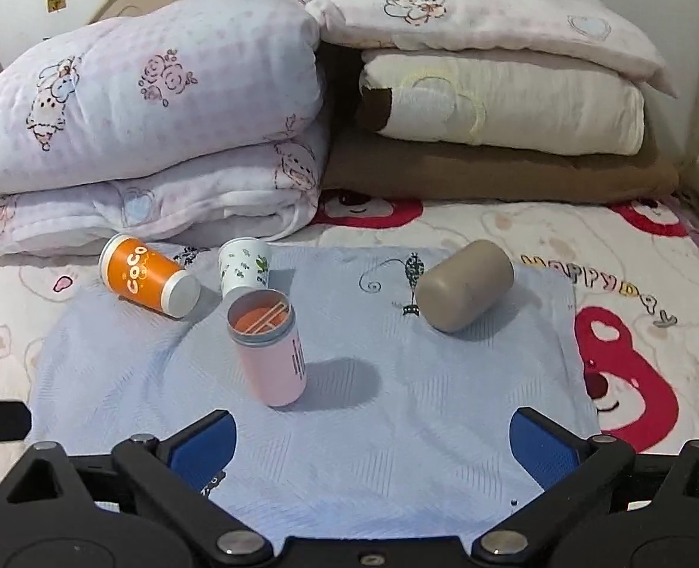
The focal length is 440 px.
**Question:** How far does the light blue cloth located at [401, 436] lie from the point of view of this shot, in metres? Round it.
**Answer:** about 0.41 metres

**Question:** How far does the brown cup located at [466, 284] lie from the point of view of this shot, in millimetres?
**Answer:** about 470 millimetres

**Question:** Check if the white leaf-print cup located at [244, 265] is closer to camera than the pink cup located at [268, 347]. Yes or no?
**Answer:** no

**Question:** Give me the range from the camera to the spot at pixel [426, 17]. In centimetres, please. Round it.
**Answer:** about 58 centimetres

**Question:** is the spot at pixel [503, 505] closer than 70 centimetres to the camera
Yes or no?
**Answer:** yes

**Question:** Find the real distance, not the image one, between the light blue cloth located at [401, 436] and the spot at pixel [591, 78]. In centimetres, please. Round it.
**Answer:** about 62 centimetres

